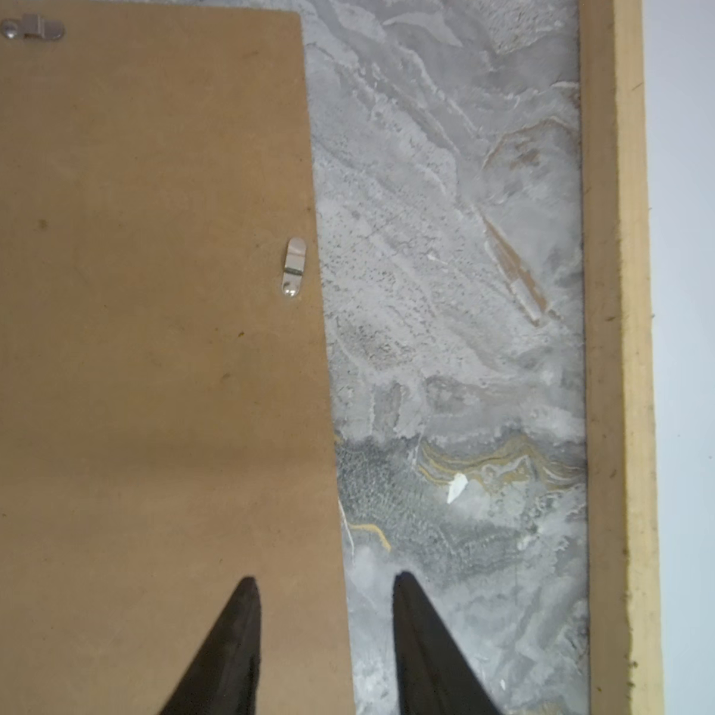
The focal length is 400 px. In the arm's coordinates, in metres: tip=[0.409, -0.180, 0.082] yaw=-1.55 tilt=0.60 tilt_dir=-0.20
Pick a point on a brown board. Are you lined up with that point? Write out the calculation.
Brown board: pixel (49, 430)
Where the gripper would land if lowered straight down: (298, 525)
Gap right in the picture ≈ -0.093 m
Gap up in the picture ≈ 0.036 m
Picture right, in the arm's axes = (cos(yaw), sin(yaw)) = (cos(-1.55), sin(-1.55)) = (0.021, -1.000)
Picture up, in the arm's axes = (-sin(yaw), cos(yaw)) = (1.000, 0.021)
Move = gap right × picture right + gap up × picture up = -0.093 × (0.021, -1.000) + 0.036 × (1.000, 0.021) = (0.034, 0.094) m
Target = tip + move = (0.409, -0.180) + (0.034, 0.094) = (0.443, -0.086) m
Length of the move = √(0.034² + 0.094²) = 0.100 m
Lined up (within 0.02 m)? 0.100 ≥ 0.02, so no
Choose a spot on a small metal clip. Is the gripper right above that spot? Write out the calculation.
Small metal clip: pixel (295, 251)
Where the gripper would land if lowered straight down: (298, 525)
Gap right in the picture ≈ -0.002 m
Gap up in the picture ≈ 0.103 m
Picture right, in the arm's axes = (cos(yaw), sin(yaw)) = (cos(-1.55), sin(-1.55)) = (0.021, -1.000)
Picture up, in the arm's axes = (-sin(yaw), cos(yaw)) = (1.000, 0.021)
Move = gap right × picture right + gap up × picture up = -0.002 × (0.021, -1.000) + 0.103 × (1.000, 0.021) = (0.103, 0.004) m
Target = tip + move = (0.409, -0.180) + (0.103, 0.004) = (0.512, -0.176) m
Length of the move = √(0.103² + 0.004²) = 0.103 m
Lined up (within 0.02 m)? 0.103 ≥ 0.02, so no
